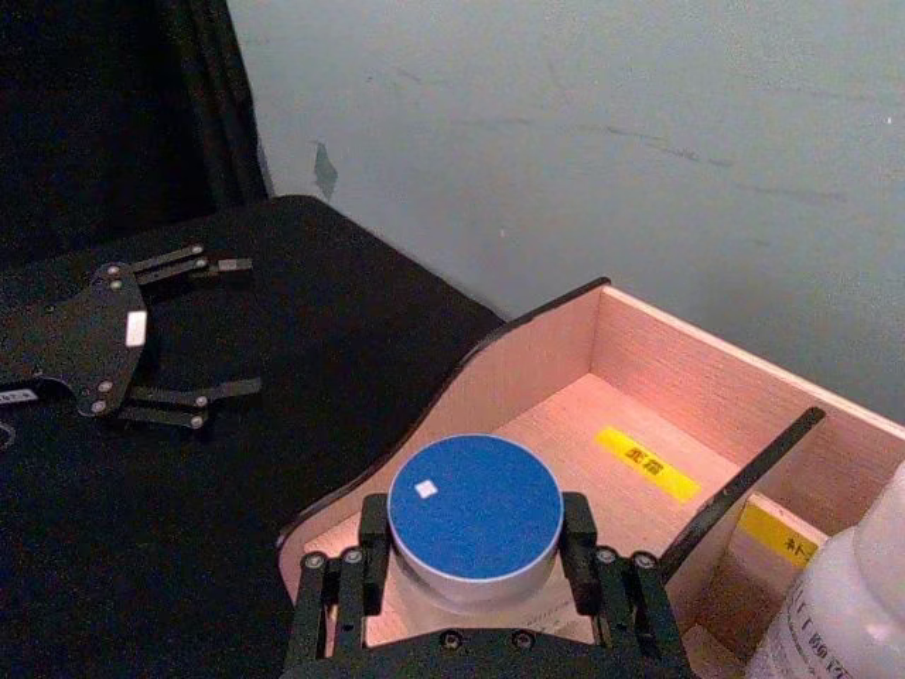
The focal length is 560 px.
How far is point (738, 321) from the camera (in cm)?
31.8
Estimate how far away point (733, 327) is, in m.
0.322
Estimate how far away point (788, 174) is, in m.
0.265
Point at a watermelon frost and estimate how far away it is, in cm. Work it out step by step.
Pixel: (474, 519)
Opposite edges: (388, 519), (563, 519)
Size in the image = 563 - 388 = 175 px
Physical size ~ 4.6 cm
Distance from the camera = focal length * physical size / size in the image = 560 * 4.6 / 175 = 14.7 cm
